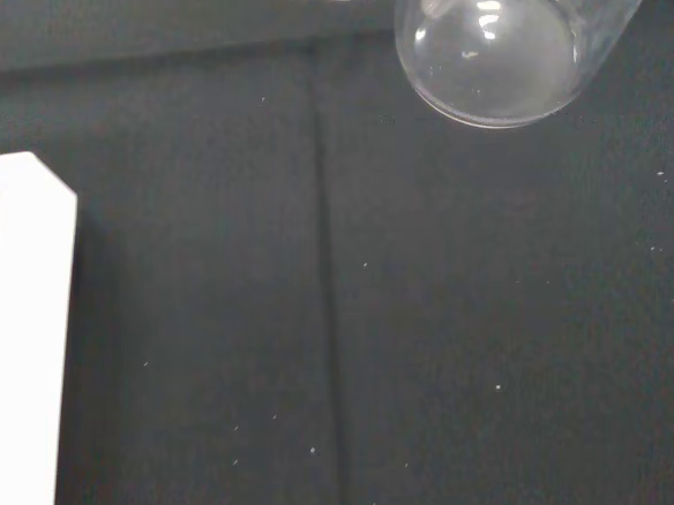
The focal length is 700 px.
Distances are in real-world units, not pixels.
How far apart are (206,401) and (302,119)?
16.8 cm

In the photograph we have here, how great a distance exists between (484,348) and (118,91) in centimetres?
26.3

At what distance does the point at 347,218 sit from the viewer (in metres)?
0.382

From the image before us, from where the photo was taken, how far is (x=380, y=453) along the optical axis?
1.096ft

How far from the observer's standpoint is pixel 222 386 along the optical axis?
35.3 cm

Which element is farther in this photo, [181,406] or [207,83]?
[207,83]

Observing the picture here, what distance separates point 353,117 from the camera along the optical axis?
1.333 ft

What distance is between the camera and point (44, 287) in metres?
0.348

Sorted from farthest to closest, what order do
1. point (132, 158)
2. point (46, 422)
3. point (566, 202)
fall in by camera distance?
point (132, 158) → point (566, 202) → point (46, 422)

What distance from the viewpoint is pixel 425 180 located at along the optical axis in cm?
38.6

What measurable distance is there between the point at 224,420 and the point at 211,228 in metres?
0.104

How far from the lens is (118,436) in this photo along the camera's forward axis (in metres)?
0.349

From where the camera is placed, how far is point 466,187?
0.382m

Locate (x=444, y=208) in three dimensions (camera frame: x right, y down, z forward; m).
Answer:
(0.058, -0.024, 0.379)

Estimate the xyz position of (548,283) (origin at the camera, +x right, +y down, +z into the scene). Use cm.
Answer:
(10.7, 1.6, 35.7)

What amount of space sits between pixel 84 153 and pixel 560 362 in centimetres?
28.7

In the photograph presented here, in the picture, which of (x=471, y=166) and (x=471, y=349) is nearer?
(x=471, y=349)

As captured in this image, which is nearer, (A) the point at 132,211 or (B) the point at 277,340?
(B) the point at 277,340

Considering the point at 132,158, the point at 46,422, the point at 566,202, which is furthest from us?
the point at 132,158

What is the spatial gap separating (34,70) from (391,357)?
28.5 cm

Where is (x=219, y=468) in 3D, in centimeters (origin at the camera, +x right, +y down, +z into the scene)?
(-5.6, 10.3, 33.9)

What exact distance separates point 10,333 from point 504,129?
0.891 ft

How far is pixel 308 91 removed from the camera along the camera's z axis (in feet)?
1.364
